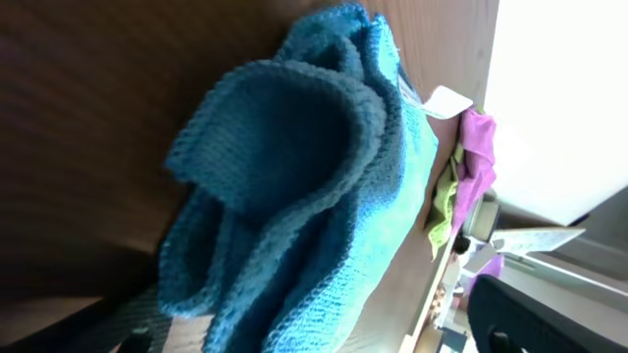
In the gripper's camera frame, the direction toward the fuzzy blue cloth at (304, 150) is up.
Lining my fingers up with the white tag at (444, 104) takes a sideways move of 55 mm right.
With respect to the fingers, the light green cloth at (442, 211) is located on the right.
The forward offset of the fuzzy blue cloth at (304, 150) from the gripper's fingertips along the gripper's axis is 7 mm.
Taken left-right from the claw, the fuzzy blue cloth at (304, 150) is located 2 mm left.
The gripper, to aim squarely at the white tag at (444, 104), must move in the image up.
